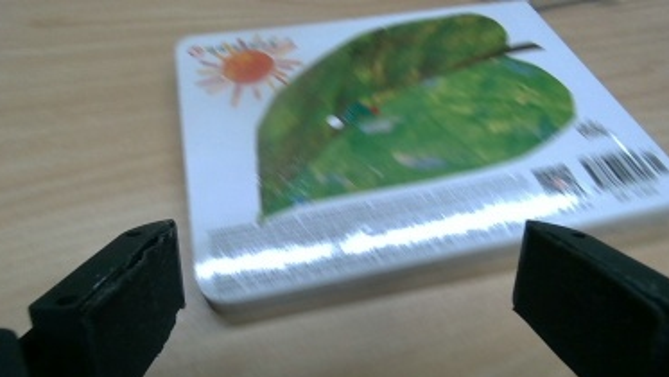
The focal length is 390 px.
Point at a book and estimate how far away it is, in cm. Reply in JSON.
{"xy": [393, 133], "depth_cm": 15.5}
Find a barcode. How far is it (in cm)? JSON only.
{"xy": [617, 169], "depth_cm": 14.9}
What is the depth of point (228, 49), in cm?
17.7
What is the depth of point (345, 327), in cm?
12.7
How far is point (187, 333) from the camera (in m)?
0.12
